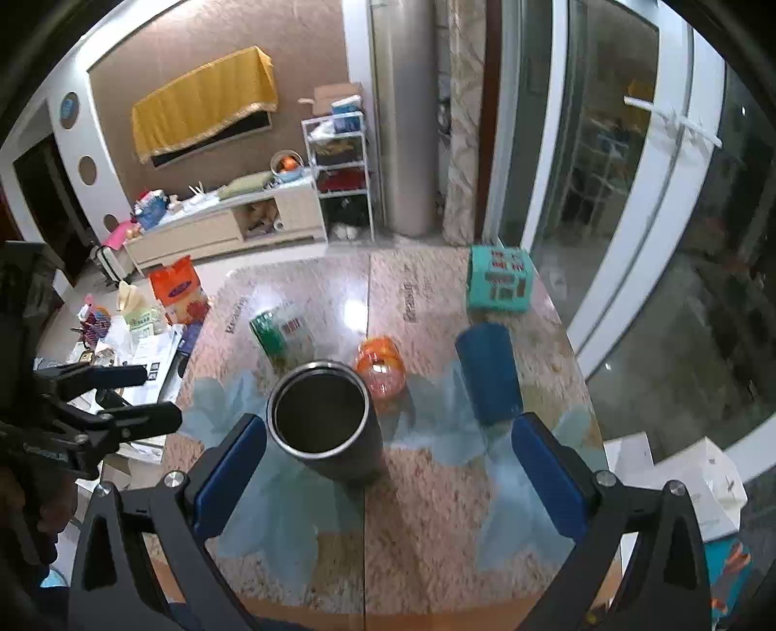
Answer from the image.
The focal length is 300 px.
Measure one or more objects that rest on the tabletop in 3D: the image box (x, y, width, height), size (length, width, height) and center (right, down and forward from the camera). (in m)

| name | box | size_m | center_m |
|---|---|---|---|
| dark blue cup | [455, 323, 68, 103] | [0.108, 0.059, 0.068] | [0.120, 0.075, 0.334] |

